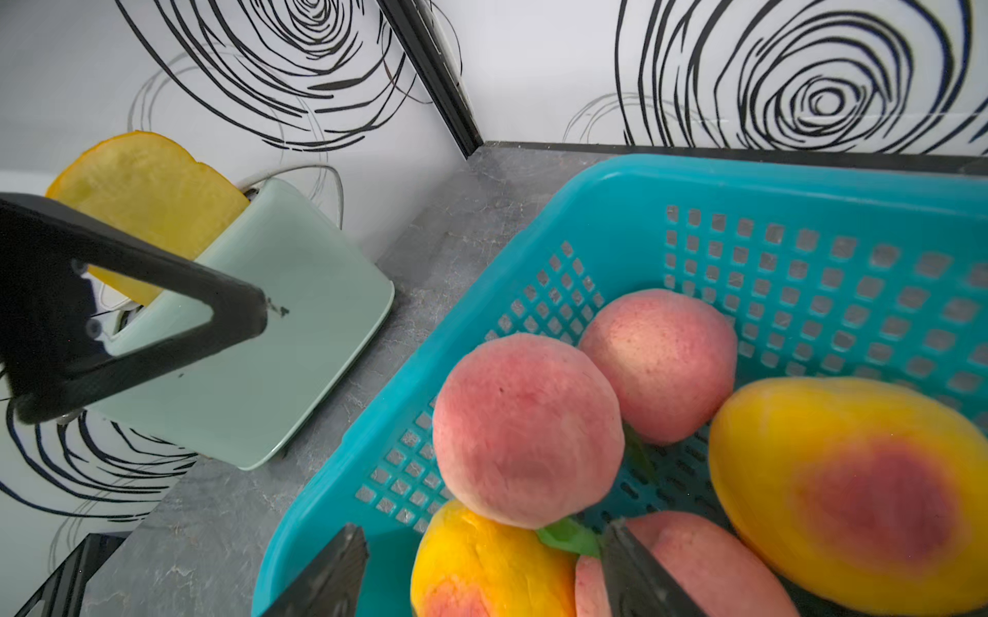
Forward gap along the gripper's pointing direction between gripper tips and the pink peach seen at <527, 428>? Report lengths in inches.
1.1 inches

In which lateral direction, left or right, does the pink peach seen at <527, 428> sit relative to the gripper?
right

